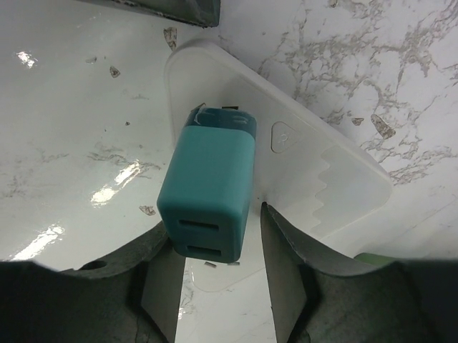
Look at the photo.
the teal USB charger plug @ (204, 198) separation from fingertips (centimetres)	6.7
